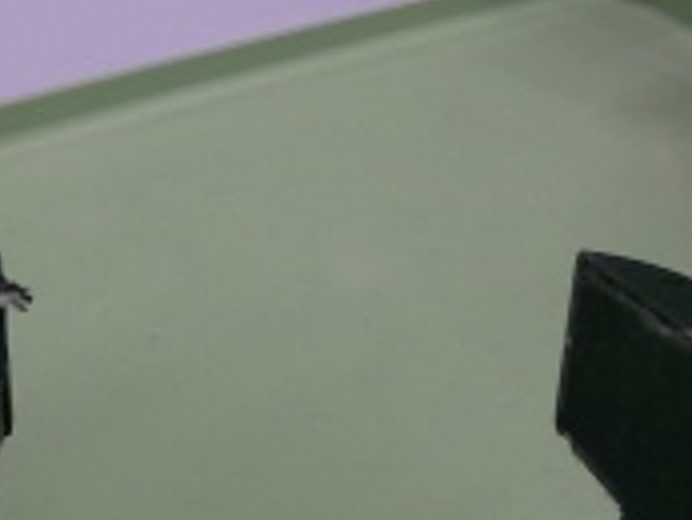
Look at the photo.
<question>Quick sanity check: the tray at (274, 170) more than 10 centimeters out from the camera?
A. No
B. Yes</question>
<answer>B</answer>
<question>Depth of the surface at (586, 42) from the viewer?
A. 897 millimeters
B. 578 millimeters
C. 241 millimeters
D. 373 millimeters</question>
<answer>D</answer>
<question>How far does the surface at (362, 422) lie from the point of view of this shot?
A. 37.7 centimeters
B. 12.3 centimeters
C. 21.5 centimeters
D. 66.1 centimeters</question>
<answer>C</answer>
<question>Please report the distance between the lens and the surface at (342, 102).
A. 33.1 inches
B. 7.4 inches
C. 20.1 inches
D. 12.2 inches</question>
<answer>D</answer>
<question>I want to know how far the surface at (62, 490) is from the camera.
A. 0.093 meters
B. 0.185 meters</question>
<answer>B</answer>
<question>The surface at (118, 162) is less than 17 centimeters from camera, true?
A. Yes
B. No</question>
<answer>B</answer>
